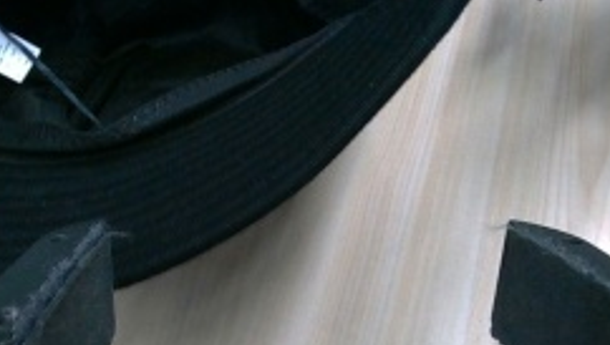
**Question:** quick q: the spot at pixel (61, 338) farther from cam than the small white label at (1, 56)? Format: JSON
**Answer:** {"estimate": false}

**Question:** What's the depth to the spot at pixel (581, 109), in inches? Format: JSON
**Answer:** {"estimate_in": 10.8}

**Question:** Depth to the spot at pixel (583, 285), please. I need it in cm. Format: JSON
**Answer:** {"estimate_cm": 8.0}

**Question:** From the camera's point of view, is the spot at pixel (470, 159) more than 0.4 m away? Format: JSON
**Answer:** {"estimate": false}

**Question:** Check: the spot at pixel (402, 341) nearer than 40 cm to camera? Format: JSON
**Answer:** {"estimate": true}

